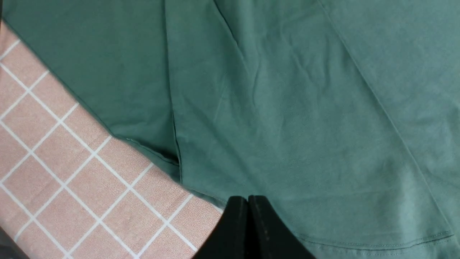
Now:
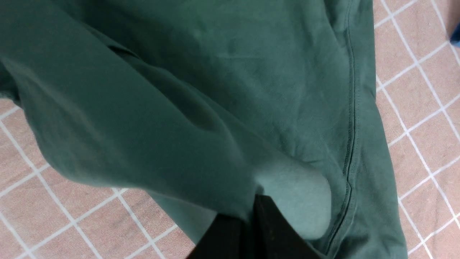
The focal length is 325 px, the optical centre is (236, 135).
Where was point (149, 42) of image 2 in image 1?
out of view
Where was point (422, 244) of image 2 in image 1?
out of view
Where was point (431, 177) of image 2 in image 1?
out of view
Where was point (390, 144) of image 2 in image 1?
out of view
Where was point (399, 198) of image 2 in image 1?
out of view
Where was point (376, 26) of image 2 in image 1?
out of view
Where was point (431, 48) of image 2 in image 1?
out of view
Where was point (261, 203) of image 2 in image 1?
on the gripper
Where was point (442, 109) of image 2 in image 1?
out of view
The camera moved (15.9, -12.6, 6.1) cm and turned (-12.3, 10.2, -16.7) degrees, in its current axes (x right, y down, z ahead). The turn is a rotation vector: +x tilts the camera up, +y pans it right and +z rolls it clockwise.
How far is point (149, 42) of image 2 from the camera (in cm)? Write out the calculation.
In image 1: out of view, so can't triangulate
Depth ≈ 25.5 cm
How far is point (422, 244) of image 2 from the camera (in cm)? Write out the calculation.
In image 1: out of view, so can't triangulate
Depth ≈ 30.3 cm
